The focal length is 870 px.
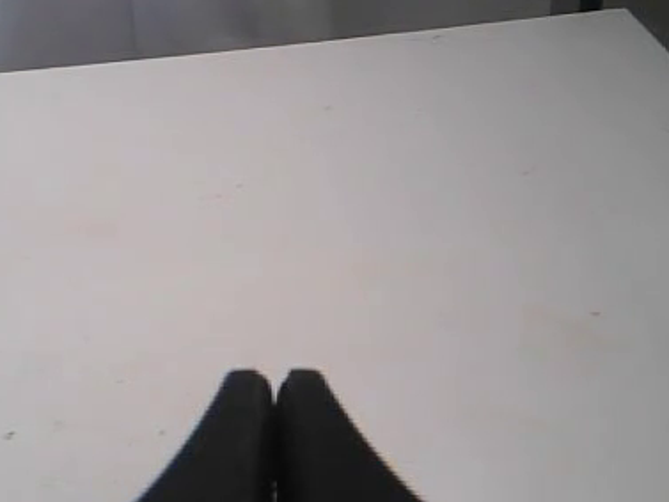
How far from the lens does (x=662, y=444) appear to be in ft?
1.124

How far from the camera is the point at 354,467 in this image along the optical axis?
8.9 centimetres

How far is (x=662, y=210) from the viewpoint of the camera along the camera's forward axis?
0.467 metres

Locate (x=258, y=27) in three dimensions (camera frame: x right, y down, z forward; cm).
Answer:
(-7.1, -20.7, 80.5)

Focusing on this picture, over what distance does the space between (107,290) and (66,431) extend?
0.308ft

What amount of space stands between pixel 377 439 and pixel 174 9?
558 millimetres

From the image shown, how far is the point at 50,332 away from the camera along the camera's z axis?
40.8 cm

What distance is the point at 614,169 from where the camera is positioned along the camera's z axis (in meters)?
0.501

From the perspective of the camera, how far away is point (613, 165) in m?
0.504

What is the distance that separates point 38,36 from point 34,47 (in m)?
0.011

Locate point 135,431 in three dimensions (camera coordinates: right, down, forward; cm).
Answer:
(-8.2, 7.5, 35.6)

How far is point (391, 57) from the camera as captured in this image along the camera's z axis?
641mm

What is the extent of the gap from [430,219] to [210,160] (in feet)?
0.484

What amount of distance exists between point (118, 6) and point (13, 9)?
9.8 centimetres

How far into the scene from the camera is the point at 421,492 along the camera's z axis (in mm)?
327

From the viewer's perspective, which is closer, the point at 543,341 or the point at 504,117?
the point at 543,341

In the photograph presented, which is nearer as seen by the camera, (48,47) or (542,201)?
(542,201)

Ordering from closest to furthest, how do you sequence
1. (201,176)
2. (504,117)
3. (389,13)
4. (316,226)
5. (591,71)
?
(316,226)
(201,176)
(504,117)
(591,71)
(389,13)

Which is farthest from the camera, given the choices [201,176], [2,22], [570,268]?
[2,22]

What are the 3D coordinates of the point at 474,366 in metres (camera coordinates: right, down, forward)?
(0.059, 0.049, 0.379)

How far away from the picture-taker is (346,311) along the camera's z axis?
0.411 m

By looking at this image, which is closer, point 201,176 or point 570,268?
point 570,268
